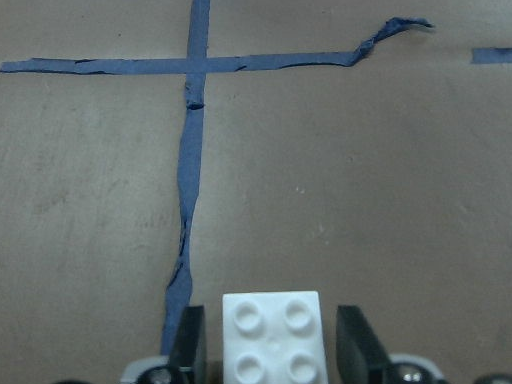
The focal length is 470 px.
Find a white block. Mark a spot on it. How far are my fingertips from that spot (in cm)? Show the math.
Where the fingertips would meet: at (270, 333), depth ≈ 16.0 cm
White block: at (272, 330), depth ≈ 14.7 cm
Forward = object depth - fingertip depth = 14.7 - 16.0 = -1.3 cm
Right of the fingertips ≈ 0.0 cm
Down from the fingertips ≈ -0.6 cm
Distance = √(forward² + right² + down²) = √((-1.3)² + 0.0² + (-0.6)²) = 1.4 cm
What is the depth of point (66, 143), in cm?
21.5
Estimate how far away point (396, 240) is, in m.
0.182
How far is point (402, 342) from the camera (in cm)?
16.3
